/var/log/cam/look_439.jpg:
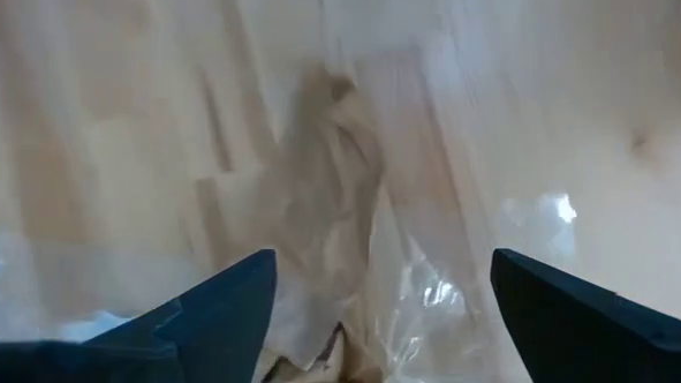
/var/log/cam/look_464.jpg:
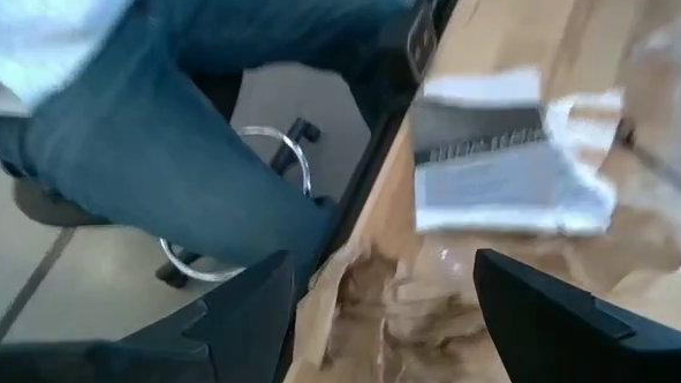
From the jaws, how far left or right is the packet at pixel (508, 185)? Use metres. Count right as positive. +0.092
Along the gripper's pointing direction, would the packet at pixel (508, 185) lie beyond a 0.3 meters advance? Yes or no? No.
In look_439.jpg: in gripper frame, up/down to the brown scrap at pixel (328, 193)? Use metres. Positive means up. +0.001
